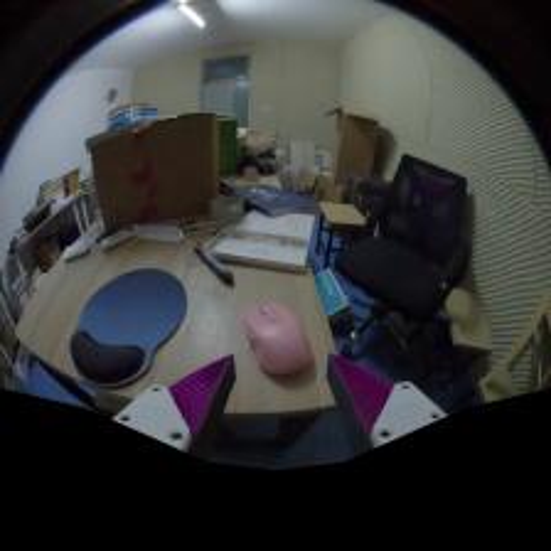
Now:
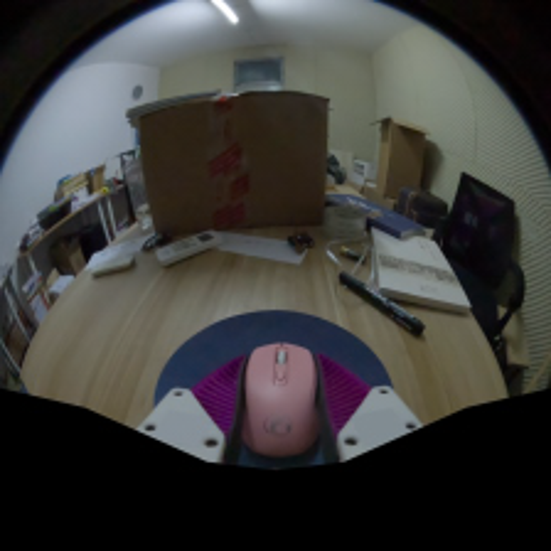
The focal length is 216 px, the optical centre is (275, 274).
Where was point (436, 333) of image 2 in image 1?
[249, 283]
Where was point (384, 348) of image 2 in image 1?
[197, 289]
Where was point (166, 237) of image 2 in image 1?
[110, 231]
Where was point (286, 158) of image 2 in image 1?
[182, 166]
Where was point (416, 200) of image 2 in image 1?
[362, 185]
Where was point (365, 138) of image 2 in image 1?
[327, 129]
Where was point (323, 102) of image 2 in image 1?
[208, 116]
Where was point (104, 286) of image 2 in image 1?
[71, 266]
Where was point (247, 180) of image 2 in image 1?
[157, 186]
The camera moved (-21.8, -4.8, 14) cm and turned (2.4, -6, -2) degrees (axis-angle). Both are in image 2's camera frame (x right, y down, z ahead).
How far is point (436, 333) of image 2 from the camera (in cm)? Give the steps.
Match in image 1: (249, 283)
Lens distortion: too large to triangulate
Estimated depth ≈ 21.5 cm
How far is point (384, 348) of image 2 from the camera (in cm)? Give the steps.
Match in image 1: (197, 289)
Lens distortion: too large to triangulate
Estimated depth ≈ 21.0 cm
